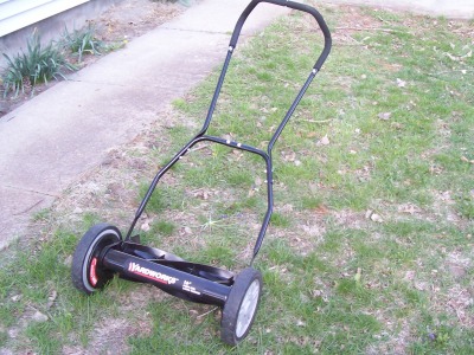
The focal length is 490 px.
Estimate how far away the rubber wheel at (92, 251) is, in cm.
180.8
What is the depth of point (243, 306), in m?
1.60
